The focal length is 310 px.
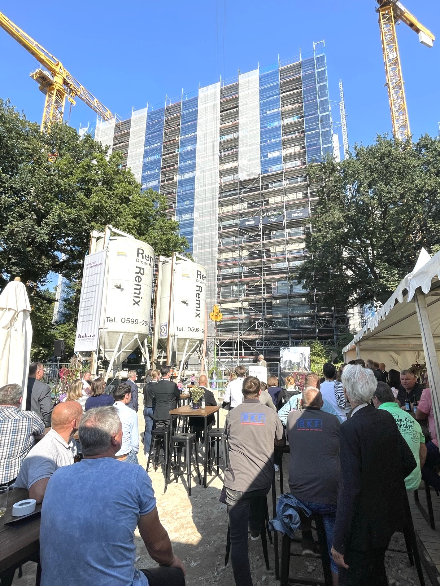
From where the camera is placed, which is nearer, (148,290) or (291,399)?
(291,399)

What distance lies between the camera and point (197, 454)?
5655mm

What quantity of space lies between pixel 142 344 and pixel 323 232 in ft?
43.1

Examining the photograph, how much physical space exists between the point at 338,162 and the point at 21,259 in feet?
63.2

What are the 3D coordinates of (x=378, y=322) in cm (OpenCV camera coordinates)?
(241, 45, 463)

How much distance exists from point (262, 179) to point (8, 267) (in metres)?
20.7

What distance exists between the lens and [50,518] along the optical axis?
1368mm

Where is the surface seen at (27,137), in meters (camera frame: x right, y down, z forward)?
(-10.00, -8.14, 17.28)

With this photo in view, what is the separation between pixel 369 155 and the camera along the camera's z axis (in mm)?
18638

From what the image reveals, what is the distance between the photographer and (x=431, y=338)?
254 cm

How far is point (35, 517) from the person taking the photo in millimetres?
1974

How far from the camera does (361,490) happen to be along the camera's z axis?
65.0 inches

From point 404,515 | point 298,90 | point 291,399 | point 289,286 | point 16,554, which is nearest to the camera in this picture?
point 16,554

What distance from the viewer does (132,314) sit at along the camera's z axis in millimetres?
12506

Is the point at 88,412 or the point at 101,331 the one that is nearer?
the point at 88,412

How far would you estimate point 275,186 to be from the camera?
27666 millimetres

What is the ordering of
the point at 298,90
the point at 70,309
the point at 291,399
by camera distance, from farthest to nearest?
the point at 298,90
the point at 70,309
the point at 291,399

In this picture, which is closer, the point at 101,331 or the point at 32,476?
the point at 32,476

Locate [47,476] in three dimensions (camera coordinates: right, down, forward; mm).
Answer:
(-1195, 1283, 2274)

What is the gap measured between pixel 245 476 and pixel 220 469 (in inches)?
134

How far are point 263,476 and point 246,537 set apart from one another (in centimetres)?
42

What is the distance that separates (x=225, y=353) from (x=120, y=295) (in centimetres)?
1491

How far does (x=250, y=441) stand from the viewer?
2.59m
